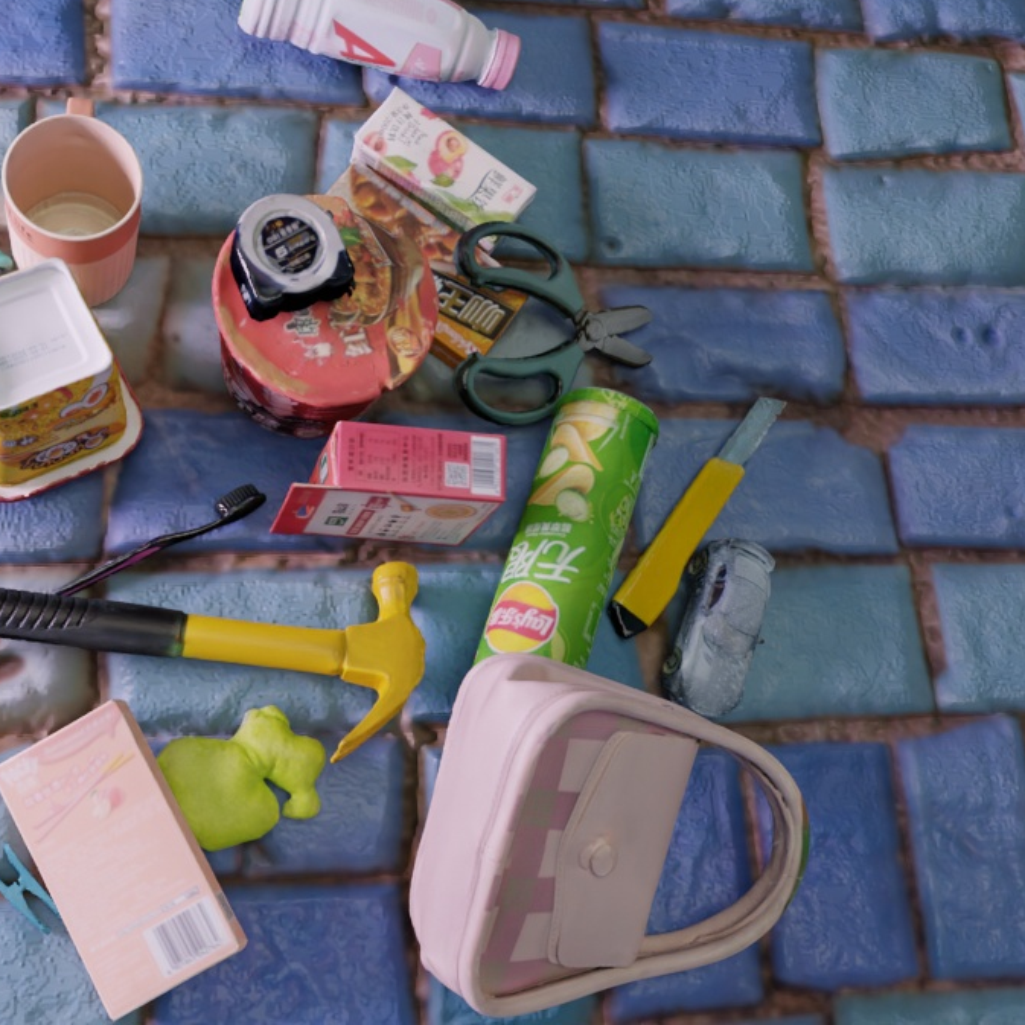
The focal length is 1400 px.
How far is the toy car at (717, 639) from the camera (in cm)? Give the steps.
Opposite edges: (743, 539), (696, 712)
Actual size across the line of sight ≈ 11.7 cm
Apparent size = √((743 − 696)² + (712 − 539)²) = 179 px
Depth = focal length × actual size / apparent size = 1400 × 11.7 / 179 = 91.5 cm
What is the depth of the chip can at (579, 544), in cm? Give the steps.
Opposite edges: (620, 391), (532, 653)
Actual size across the line of sight ≈ 17.6 cm
Apparent size = √((620 − 532)² + (653 − 391)²) = 276 px
Depth = focal length × actual size / apparent size = 1400 × 17.6 / 276 = 89.3 cm
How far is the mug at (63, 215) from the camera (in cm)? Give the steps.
Opposite edges: (89, 99), (91, 308)
Actual size across the line of sight ≈ 13.1 cm
Apparent size = √((91 − 89)² + (308 − 99)²) = 209 px
Depth = focal length × actual size / apparent size = 1400 × 13.1 / 209 = 87.8 cm
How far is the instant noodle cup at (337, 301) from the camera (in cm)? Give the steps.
Opposite edges: (325, 194), (325, 435)
Actual size across the line of sight ≈ 15.2 cm
Apparent size = 435 − 194 = 241 px
Depth = focal length × actual size / apparent size = 1400 × 15.2 / 241 = 88.3 cm
